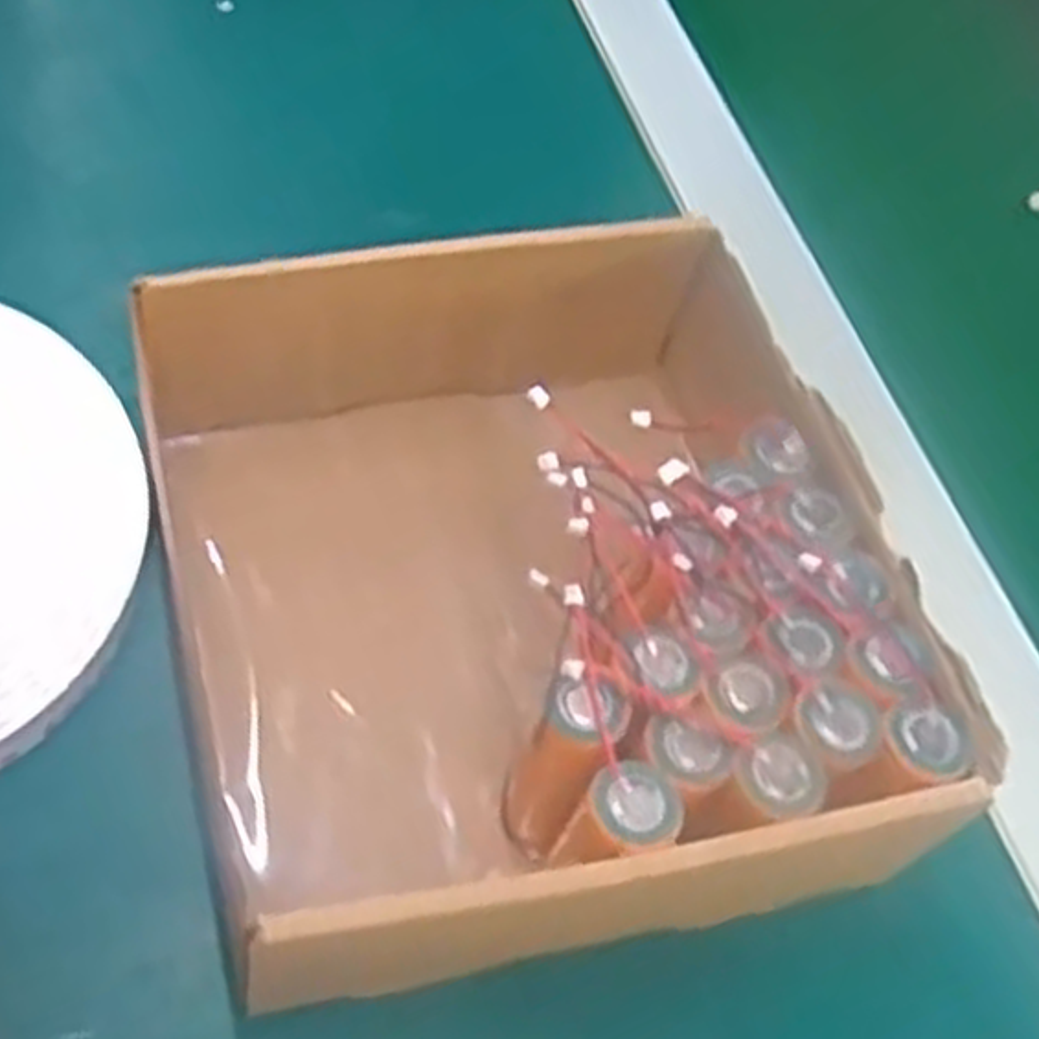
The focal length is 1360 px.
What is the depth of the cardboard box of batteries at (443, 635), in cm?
38.6
